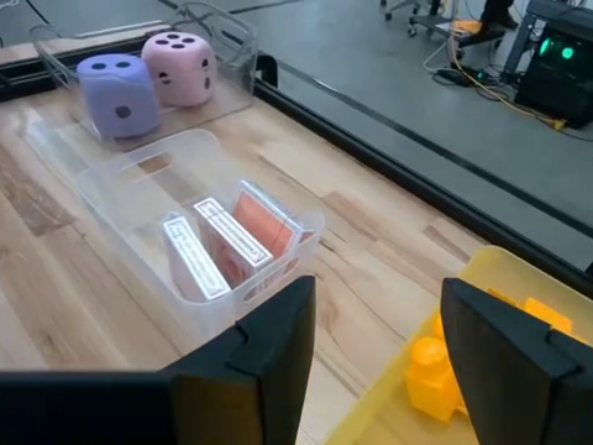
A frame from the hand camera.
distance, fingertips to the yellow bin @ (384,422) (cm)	24.4
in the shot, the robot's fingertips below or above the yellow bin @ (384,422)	above
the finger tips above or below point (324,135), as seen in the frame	below
